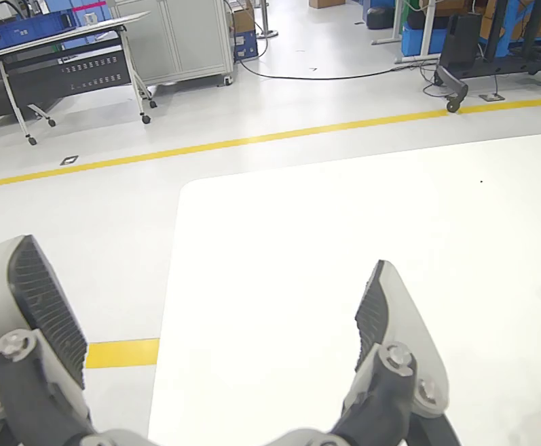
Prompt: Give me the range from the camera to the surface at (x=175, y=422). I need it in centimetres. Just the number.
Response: 25.3

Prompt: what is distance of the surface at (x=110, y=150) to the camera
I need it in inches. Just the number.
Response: 93.2

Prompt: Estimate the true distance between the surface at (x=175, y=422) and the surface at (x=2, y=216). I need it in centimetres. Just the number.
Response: 227.0

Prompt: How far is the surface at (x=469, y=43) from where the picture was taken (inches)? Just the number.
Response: 89.4

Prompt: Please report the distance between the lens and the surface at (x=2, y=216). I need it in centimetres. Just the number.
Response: 182.0

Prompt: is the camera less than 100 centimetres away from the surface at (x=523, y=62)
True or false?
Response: False.

